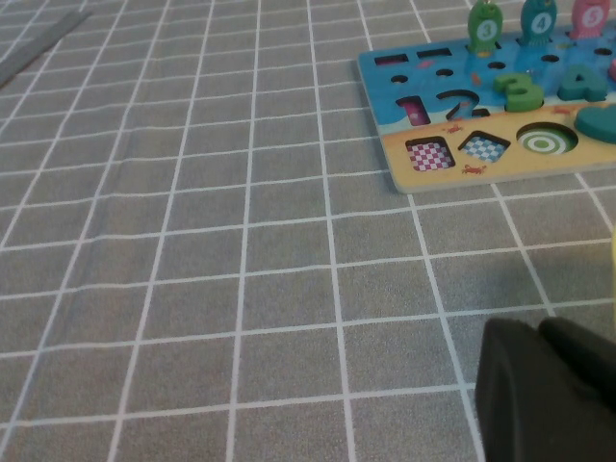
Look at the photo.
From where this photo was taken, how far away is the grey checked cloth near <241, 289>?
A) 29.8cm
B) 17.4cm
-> A
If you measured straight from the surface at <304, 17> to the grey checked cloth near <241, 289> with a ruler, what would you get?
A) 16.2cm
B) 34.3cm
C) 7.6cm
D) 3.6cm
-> B
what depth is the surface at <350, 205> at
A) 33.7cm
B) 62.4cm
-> A
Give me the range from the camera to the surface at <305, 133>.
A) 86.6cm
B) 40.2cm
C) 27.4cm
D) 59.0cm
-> B
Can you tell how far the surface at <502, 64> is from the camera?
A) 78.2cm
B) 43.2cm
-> B
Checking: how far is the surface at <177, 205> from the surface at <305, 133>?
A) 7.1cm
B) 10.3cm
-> B
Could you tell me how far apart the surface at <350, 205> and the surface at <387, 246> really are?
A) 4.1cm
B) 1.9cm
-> A
